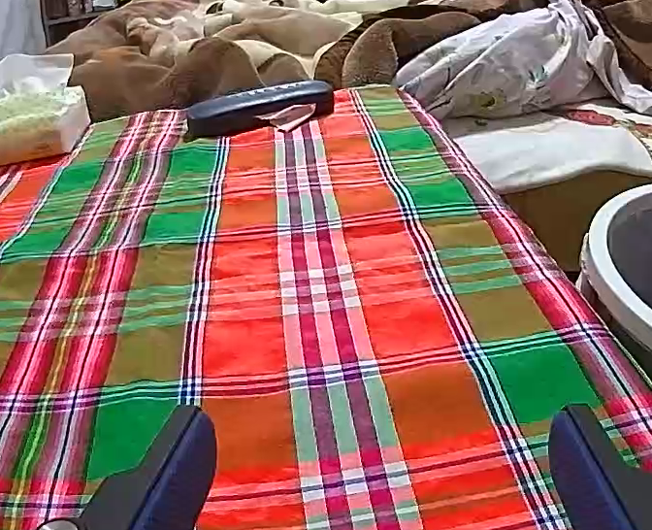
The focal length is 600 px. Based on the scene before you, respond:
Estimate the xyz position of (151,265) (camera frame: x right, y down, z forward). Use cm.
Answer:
(-10.8, 0.1, 36.0)

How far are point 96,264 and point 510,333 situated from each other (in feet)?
0.834

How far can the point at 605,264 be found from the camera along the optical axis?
313 mm

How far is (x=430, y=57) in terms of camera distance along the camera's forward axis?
30.93 inches

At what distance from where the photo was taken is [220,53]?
751 millimetres

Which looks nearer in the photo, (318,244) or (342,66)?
(318,244)

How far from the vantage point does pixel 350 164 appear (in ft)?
1.538

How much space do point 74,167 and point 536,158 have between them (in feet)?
1.827

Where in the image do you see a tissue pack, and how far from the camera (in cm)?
(17, 123), 51.6 cm

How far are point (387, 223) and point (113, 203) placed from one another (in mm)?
214

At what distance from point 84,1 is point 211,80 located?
6.437ft

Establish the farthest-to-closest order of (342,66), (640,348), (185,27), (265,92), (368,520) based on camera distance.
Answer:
(185,27)
(342,66)
(265,92)
(640,348)
(368,520)

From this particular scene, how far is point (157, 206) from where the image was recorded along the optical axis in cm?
42.7

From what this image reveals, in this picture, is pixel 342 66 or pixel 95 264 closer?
pixel 95 264

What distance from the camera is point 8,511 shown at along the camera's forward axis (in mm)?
207

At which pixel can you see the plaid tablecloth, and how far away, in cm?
[161, 351], 29.1 cm

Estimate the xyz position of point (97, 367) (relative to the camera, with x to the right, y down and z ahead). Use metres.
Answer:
(-0.116, 0.051, 0.283)

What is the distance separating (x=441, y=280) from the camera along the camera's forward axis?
328mm

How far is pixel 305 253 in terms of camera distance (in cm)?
36.2
